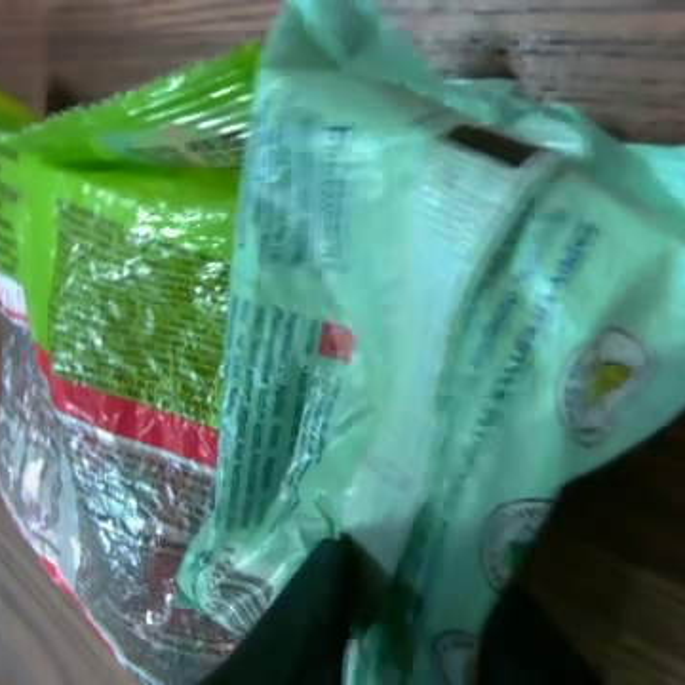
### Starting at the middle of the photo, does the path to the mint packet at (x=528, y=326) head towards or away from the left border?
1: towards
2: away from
2

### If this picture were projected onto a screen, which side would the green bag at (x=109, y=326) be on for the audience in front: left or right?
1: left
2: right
1

